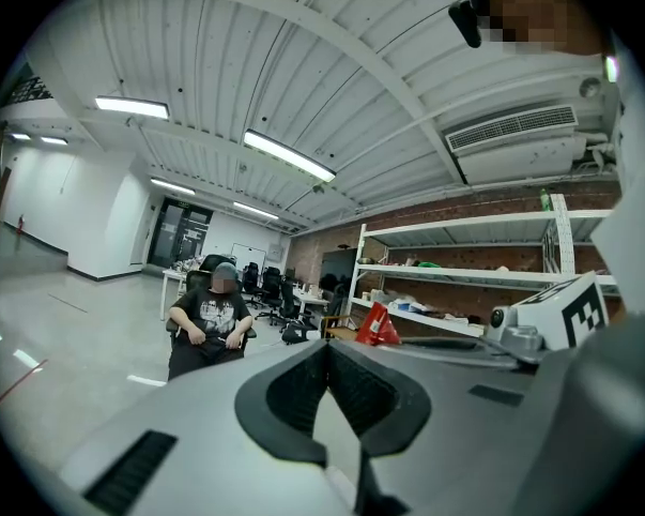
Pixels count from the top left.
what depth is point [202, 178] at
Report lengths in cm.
About 313.8 cm
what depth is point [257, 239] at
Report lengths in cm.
About 489.4 cm
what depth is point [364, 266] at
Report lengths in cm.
About 185.5 cm
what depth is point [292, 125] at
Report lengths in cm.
About 163.5 cm
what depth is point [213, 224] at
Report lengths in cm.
About 420.3 cm
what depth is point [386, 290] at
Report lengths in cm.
About 190.2 cm
